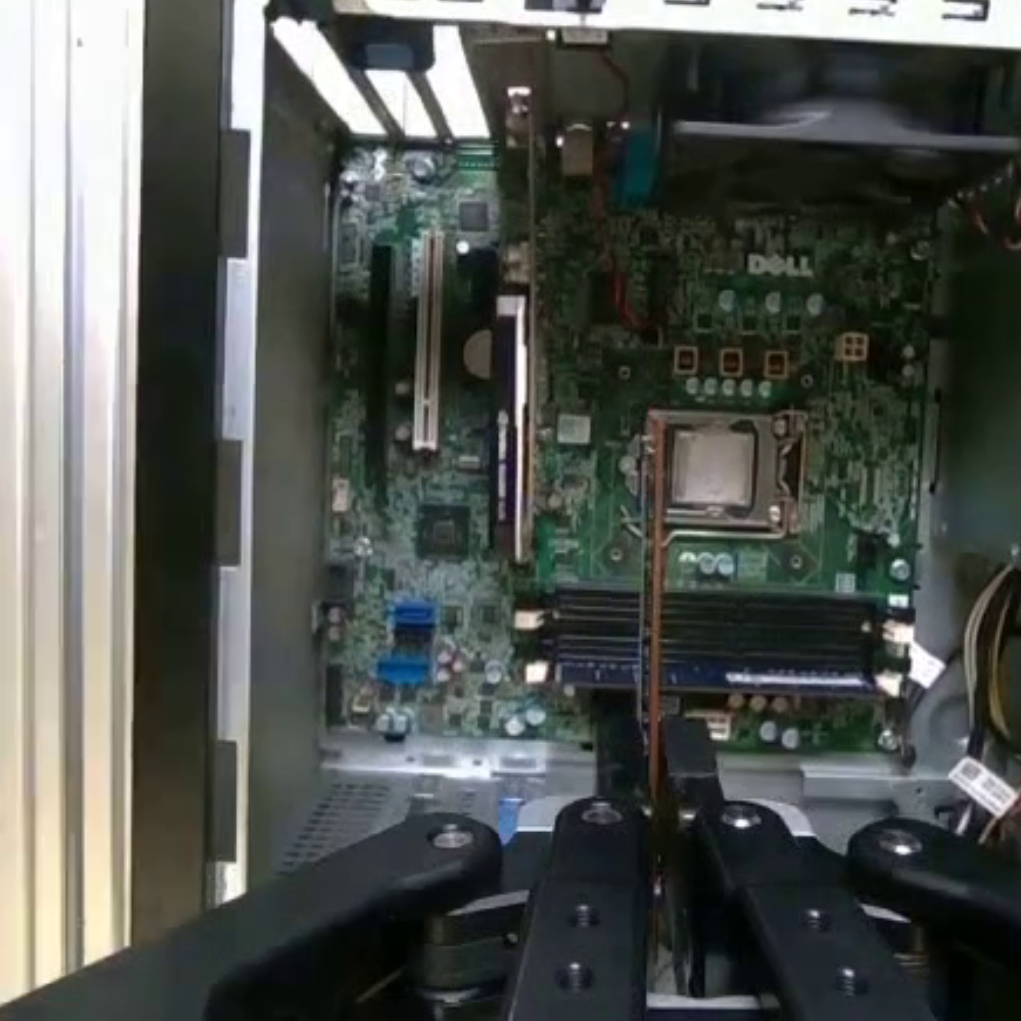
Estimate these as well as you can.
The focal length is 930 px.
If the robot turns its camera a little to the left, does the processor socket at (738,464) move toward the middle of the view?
no
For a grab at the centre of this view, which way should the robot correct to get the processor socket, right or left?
right
